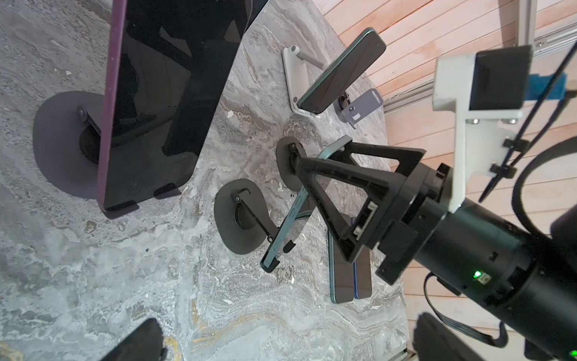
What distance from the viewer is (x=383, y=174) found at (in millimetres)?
169

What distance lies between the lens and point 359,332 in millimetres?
475

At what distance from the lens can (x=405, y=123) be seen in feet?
2.902

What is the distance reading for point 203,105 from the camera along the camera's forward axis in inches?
6.78

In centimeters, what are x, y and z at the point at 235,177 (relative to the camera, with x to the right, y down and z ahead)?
(-6.5, -0.3, 31.5)

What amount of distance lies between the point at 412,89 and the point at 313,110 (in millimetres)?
578

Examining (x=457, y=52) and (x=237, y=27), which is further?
(x=457, y=52)

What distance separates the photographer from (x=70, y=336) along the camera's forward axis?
0.174 meters

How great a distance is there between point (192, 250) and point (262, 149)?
162mm

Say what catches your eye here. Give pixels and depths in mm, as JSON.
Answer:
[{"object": "purple phone", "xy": [170, 78], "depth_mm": 138}, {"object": "teal phone", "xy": [291, 220], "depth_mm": 250}]

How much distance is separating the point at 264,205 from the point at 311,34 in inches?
15.55

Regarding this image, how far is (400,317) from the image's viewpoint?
0.645 metres

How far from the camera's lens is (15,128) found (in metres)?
0.173

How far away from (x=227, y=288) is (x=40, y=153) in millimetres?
193

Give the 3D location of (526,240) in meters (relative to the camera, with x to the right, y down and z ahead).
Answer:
(0.154, 0.036, 0.166)

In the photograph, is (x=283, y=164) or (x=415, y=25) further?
(x=415, y=25)

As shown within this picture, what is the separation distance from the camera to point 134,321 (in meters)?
0.205

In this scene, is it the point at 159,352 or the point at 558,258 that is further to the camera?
the point at 558,258
